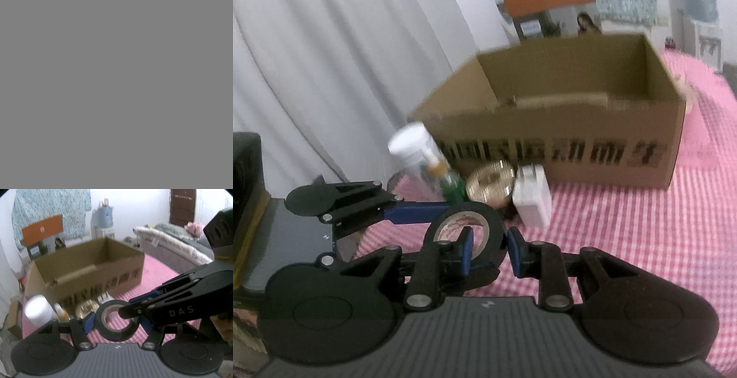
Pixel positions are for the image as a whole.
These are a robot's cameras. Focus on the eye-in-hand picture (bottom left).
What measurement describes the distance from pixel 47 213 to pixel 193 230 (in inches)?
77.35

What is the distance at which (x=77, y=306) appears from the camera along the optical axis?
24.9 centimetres

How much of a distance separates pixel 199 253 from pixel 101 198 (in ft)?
5.972

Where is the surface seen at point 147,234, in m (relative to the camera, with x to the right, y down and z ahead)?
(0.220, -0.401, 0.719)

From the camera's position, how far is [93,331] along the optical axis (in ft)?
0.755

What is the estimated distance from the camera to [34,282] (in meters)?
0.237

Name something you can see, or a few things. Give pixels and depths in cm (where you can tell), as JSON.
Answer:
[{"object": "white-capped plastic bottle", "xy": [38, 309], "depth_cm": 14.5}, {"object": "white plug adapter", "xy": [104, 299]}, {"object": "small amber bottle", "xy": [62, 314], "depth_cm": 17.0}, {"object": "pink checked cloth", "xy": [157, 276], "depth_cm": 38.2}, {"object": "round gold metal disc", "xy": [87, 307], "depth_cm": 22.8}, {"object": "open brown cardboard box", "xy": [87, 265], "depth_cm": 43.3}]

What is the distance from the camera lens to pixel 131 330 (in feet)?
0.442

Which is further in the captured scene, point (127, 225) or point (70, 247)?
point (127, 225)

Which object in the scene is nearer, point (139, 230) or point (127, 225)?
point (139, 230)

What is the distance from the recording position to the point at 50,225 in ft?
2.640

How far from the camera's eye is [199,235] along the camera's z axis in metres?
0.756

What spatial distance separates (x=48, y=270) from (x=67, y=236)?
154.3 centimetres

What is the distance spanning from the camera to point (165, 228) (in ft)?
2.500

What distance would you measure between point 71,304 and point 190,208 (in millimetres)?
3151

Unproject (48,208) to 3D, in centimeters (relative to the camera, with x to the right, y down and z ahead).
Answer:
(-107.1, -122.2, 106.6)

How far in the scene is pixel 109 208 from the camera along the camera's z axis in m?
1.408

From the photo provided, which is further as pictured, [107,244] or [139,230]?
[139,230]
